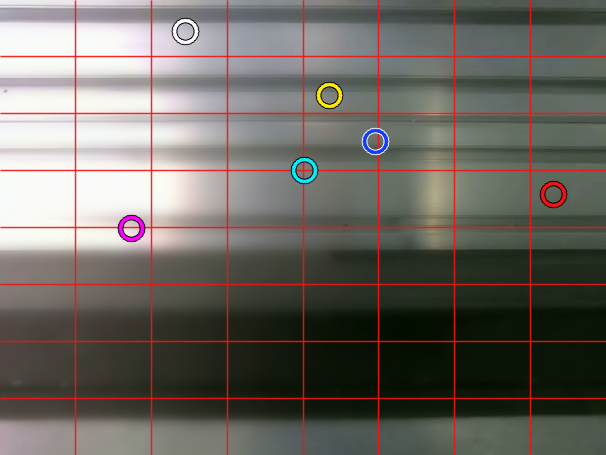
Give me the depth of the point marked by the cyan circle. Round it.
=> 9 inches
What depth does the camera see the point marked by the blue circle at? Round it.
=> 9 inches
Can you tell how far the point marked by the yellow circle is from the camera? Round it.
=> 8 inches
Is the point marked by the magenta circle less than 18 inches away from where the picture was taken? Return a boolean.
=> True
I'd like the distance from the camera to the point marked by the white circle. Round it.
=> 8 inches
